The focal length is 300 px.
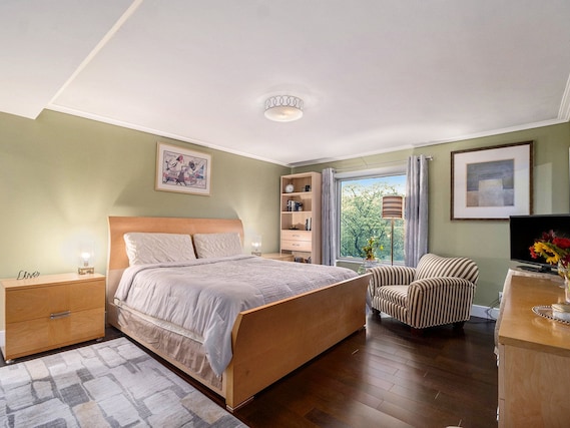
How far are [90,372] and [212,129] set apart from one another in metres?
2.94

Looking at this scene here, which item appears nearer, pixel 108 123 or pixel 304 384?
pixel 304 384

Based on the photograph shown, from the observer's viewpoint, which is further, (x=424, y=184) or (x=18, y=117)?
(x=424, y=184)

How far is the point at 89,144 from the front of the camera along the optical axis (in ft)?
11.1

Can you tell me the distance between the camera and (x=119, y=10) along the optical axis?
4.86 feet

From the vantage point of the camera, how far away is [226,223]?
4.79m

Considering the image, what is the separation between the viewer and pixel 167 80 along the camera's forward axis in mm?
2549

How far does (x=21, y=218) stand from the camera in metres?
2.90

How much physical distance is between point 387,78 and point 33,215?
3.68 metres

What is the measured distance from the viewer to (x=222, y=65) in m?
2.30

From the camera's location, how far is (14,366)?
2.38 m

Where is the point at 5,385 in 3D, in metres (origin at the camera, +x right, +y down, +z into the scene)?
(-2.06, 1.26, 2.10)

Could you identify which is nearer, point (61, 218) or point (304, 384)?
point (304, 384)

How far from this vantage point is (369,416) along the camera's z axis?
192 centimetres

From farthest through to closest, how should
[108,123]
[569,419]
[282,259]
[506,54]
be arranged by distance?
[282,259] > [108,123] > [506,54] > [569,419]

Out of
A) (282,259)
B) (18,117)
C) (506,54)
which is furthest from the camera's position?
(282,259)

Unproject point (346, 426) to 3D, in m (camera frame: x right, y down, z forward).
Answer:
(0.36, 1.28, 1.81)

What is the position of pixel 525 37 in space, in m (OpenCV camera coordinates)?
(1.56, -1.15, 2.00)

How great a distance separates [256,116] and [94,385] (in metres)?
2.93

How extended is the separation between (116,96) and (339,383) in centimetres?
327

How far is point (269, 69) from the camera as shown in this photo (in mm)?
2368

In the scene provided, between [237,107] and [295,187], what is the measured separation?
3.08m

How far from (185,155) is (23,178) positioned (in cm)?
192
